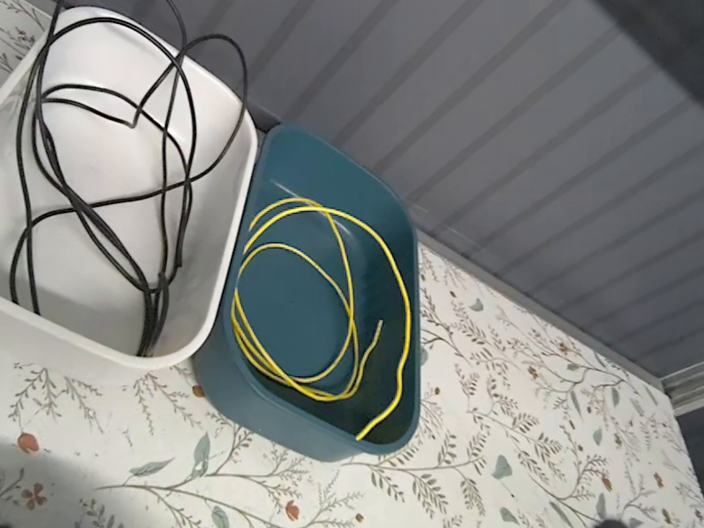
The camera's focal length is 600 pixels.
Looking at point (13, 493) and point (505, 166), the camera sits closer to point (13, 493).
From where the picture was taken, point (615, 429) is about 75 centimeters away.
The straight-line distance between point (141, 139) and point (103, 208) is 8 centimeters.
